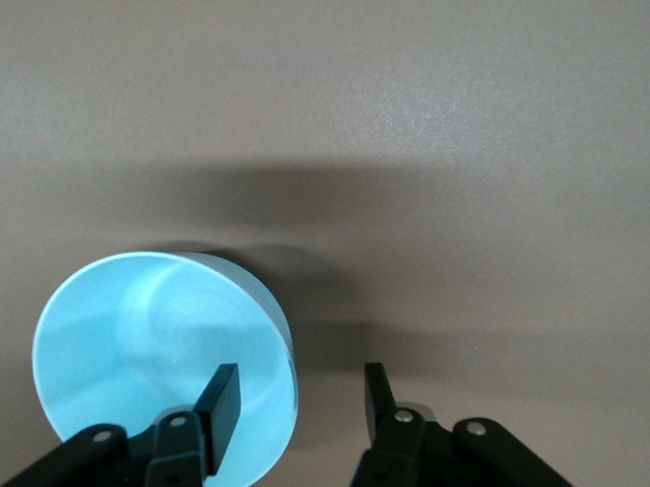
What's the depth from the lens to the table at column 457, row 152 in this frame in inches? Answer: Depth: 7.2 inches.
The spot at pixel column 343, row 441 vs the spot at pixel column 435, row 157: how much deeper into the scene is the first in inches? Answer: Close to 1.4 inches.
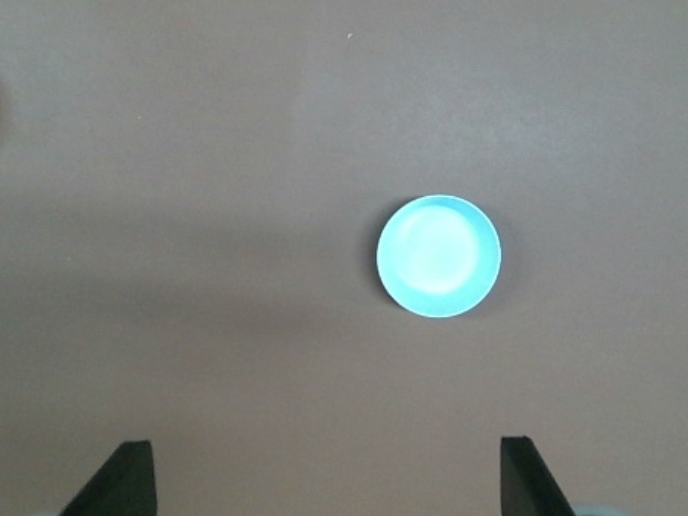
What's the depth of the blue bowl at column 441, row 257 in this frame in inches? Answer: Depth: 23.8 inches.
